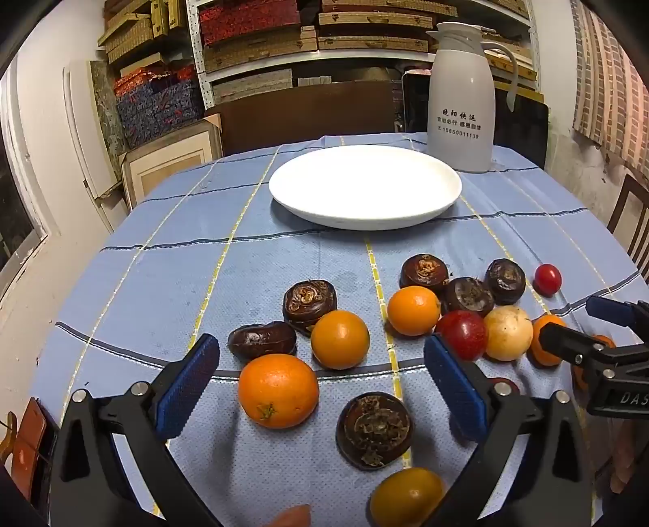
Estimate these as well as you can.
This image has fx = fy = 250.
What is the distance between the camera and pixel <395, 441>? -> Close to 3.9 in.
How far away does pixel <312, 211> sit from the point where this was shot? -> Approximately 9.4 in.
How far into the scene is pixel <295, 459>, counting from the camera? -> 4.5 in from the camera.
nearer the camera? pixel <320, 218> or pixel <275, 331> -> The closer one is pixel <275, 331>.
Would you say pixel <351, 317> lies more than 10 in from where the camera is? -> No
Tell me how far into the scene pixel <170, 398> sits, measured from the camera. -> It's roughly 2.4 in from the lens.
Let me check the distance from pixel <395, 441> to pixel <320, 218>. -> About 7.9 in apart.
